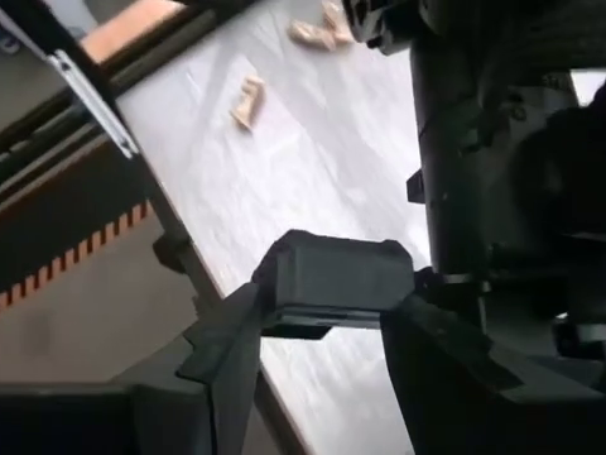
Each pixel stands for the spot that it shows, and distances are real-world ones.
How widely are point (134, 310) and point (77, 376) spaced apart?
286 millimetres

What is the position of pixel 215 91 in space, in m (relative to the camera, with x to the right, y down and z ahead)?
(-0.126, -0.194, 0.580)

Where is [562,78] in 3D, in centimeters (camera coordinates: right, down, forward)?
(7.9, -4.5, 12.8)

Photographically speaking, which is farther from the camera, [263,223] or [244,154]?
[244,154]

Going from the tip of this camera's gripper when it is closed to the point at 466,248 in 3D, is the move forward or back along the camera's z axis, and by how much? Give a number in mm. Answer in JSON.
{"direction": "forward", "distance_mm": 25}

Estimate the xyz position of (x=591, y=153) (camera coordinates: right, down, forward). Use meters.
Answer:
(0.083, -0.021, 0.121)

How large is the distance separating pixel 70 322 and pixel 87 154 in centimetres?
114.7

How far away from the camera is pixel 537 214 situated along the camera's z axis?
0.422 feet

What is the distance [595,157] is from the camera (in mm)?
120

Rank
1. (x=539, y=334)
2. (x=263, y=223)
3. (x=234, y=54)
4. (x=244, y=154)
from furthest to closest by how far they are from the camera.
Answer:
(x=234, y=54) → (x=244, y=154) → (x=263, y=223) → (x=539, y=334)

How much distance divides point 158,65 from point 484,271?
0.64m

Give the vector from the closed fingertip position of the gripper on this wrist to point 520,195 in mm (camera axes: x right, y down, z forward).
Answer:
(62, -29, 21)

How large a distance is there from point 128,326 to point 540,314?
149.4 cm

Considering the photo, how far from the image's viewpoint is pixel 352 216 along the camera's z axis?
1.451ft

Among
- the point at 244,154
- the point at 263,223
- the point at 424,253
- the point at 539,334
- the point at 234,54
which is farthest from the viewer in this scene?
the point at 234,54

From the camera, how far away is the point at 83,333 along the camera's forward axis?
4.724 ft

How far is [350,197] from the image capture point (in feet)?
1.49

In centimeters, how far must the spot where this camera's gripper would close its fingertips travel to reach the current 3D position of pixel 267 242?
34.5

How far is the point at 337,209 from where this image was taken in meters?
0.45

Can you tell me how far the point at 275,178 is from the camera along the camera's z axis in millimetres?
487

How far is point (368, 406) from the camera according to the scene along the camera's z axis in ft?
1.16

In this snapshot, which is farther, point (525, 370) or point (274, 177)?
point (274, 177)

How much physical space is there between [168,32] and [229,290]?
39.1 centimetres

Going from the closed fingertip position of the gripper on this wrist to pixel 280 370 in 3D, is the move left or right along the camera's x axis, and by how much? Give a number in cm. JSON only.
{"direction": "left", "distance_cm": 2.7}

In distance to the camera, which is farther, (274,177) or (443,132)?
(274,177)

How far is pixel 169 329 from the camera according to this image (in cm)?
137.0

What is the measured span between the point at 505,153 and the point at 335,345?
0.29 m
